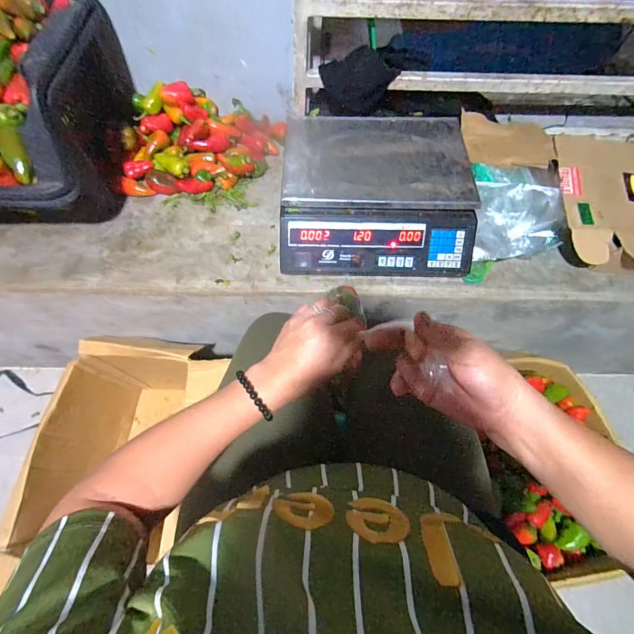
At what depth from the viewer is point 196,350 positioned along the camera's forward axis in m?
0.704

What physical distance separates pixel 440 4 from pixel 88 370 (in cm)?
97.7

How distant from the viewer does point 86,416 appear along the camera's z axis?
762 mm

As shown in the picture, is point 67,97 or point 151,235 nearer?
point 67,97

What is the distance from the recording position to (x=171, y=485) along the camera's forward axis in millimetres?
315

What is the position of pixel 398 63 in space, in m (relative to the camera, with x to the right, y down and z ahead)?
(0.172, -0.548, 0.727)

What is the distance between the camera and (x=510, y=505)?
0.703 meters

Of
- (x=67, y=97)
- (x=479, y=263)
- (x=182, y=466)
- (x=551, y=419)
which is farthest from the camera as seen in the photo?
(x=479, y=263)

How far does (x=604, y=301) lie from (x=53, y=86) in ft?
3.179

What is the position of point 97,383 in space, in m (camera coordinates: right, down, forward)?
(-0.504, 0.148, 0.777)

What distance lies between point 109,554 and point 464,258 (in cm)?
61.5

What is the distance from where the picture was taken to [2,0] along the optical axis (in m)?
0.511

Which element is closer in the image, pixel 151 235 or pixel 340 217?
pixel 340 217

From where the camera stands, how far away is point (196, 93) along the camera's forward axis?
71.6 centimetres

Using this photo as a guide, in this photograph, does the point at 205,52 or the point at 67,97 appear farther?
the point at 205,52

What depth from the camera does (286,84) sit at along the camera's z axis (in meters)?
0.718

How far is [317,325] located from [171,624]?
0.797 feet

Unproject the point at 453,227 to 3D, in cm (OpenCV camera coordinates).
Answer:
(23.4, -15.8, 60.0)

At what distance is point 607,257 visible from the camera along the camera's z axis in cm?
62.3

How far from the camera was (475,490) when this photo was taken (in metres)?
0.463

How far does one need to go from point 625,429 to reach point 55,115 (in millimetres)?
1466

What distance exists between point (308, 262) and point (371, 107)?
435 mm

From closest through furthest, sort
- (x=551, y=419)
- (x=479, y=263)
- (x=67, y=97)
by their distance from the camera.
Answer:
(x=551, y=419) < (x=67, y=97) < (x=479, y=263)
